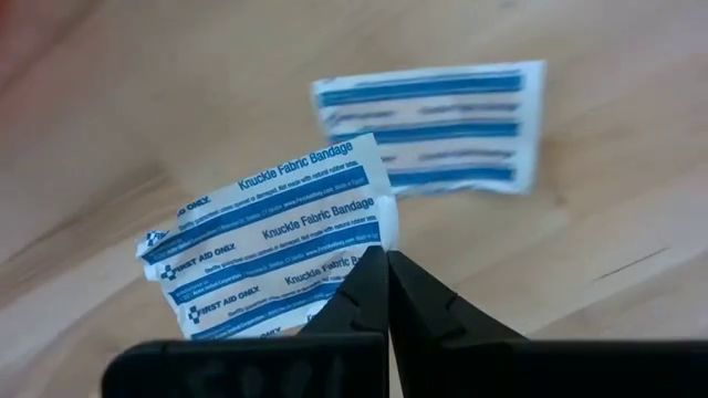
Measure the straight-line distance from point (553, 196) to point (44, 372).
(A) 0.28 m
(B) 0.17 m

A

Distance from point (580, 337) to point (668, 250)?
(A) 0.17 m
(B) 0.29 m
(C) 0.06 m
(D) 0.10 m

C

Give the depth of point (284, 342) relative to the camera.
(A) 0.06 m
(B) 0.04 m
(C) 0.02 m

B

How far apart, point to point, are point (84, 116) and point (284, 342)?
(A) 0.11 m
(B) 0.17 m

B

